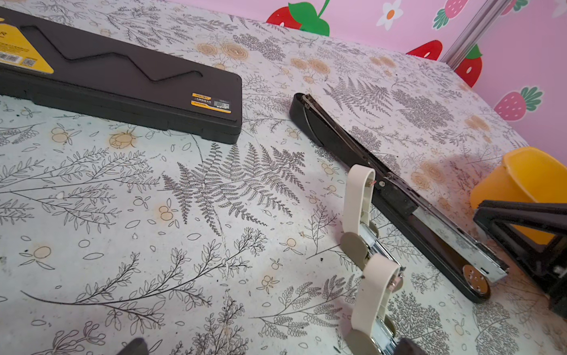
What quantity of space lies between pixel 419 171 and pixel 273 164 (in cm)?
22.1

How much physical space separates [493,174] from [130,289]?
1.332 feet

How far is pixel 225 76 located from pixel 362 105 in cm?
23.0

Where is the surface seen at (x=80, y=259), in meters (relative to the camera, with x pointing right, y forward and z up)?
(-0.135, 0.170, -0.051)

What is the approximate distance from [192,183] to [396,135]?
31.9 cm

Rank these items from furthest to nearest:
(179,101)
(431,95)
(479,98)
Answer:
(479,98) → (431,95) → (179,101)

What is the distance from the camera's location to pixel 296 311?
20.0 centimetres

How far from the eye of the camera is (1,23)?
238 mm

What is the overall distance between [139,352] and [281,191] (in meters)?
0.197

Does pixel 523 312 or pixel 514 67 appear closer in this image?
pixel 523 312

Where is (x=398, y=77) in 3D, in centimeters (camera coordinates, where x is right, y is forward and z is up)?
(23.0, 56.8, 18.5)

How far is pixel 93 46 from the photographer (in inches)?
10.37

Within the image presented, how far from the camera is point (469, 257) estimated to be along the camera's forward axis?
257 millimetres

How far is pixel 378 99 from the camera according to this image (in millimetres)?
474

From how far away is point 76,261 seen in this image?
169 mm

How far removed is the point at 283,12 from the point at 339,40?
12.5 cm

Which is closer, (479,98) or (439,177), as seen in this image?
(439,177)

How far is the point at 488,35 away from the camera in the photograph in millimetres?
731

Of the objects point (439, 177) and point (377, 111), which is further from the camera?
point (377, 111)

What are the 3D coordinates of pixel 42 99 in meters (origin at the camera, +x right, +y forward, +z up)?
(-0.206, 0.227, 0.062)

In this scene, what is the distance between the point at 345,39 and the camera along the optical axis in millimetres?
635

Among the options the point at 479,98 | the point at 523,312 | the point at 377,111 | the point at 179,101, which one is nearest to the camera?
the point at 179,101

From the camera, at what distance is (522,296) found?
30.0 cm
